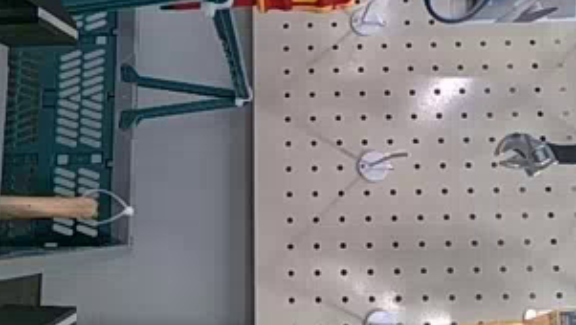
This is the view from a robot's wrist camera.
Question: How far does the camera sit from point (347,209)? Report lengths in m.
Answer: 0.465 m

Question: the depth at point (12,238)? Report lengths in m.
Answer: 0.367 m

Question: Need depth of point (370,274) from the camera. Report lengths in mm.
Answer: 453 mm

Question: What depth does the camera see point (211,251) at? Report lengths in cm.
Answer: 48.3 cm

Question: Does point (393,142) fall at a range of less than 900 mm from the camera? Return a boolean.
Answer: true

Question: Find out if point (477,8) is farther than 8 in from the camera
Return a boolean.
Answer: true

